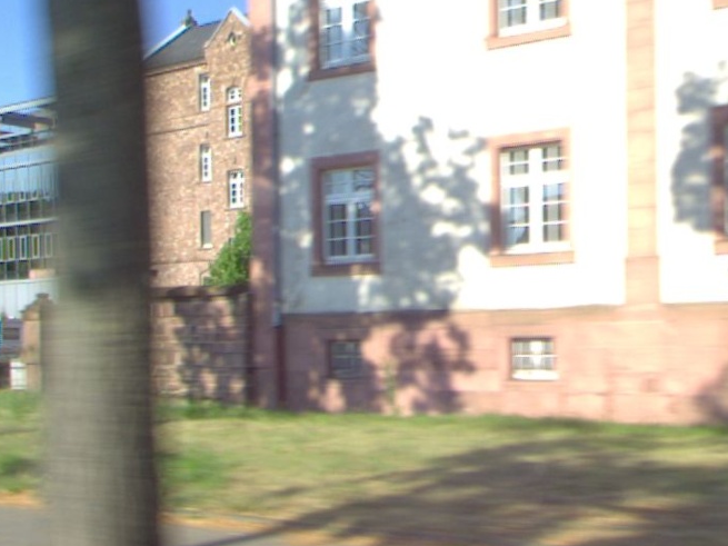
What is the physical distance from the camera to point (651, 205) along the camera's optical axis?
51.2 feet

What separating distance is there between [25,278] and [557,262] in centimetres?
6695

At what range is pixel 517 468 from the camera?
938 centimetres

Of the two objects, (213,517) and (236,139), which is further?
(236,139)

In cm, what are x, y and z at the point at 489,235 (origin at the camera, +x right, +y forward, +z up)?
(203, 1742, 58)

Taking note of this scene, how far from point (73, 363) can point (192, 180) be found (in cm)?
6514

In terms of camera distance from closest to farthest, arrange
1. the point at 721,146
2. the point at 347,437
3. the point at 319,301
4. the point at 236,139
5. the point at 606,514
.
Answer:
the point at 606,514, the point at 347,437, the point at 721,146, the point at 319,301, the point at 236,139

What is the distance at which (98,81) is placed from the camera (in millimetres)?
3852

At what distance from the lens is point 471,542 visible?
6904 millimetres

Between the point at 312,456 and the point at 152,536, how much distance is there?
734 centimetres

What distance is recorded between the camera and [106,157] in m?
3.86

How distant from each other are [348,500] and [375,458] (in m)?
1.74

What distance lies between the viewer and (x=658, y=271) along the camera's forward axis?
1548 cm

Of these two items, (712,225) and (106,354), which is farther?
(712,225)

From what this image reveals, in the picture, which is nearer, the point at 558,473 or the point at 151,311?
the point at 151,311

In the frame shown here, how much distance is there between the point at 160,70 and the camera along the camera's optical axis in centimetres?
400

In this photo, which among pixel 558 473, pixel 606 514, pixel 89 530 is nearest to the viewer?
pixel 89 530

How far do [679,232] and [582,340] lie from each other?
2136mm

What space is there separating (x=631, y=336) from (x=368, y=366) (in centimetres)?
499

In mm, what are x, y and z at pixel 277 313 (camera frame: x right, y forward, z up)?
(-1519, 20129, -710)

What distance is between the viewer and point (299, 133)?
20042mm

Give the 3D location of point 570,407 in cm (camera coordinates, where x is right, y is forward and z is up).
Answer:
(314, 1624, -195)

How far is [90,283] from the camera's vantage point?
3.81 meters
